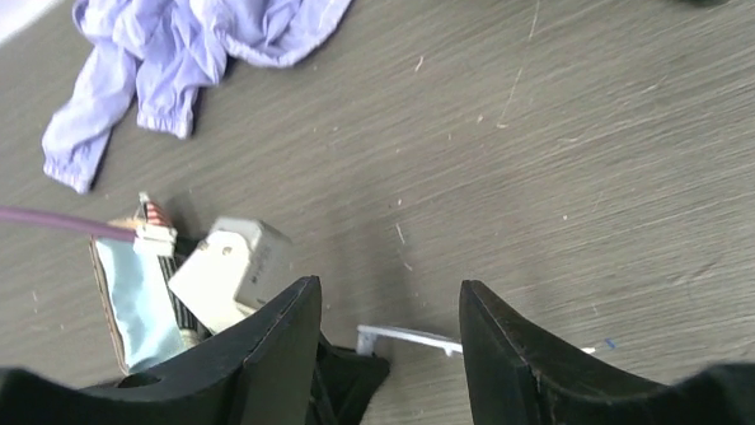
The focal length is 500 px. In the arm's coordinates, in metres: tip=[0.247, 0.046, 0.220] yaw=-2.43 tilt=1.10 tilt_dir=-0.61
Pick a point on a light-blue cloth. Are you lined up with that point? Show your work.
Light-blue cloth: pixel (136, 283)
Where the gripper would land if it went straight down: (530, 306)
Gap right in the picture ≈ -0.359 m
Gap up in the picture ≈ 0.023 m
Picture right, in the arm's axes = (cos(yaw), sin(yaw)) = (cos(-2.43), sin(-2.43)) = (-0.757, -0.653)
Picture up, in the arm's axes = (-sin(yaw), cos(yaw)) = (0.653, -0.757)
Move = gap right × picture right + gap up × picture up = -0.359 × (-0.757, -0.653) + 0.023 × (0.653, -0.757) = (0.287, 0.217) m
Target = tip + move = (0.247, 0.046) + (0.287, 0.217) = (0.534, 0.263) m
Length of the move = √(0.287² + 0.217²) = 0.360 m
Lined up (within 0.02 m)? 0.360 ≥ 0.02, so no
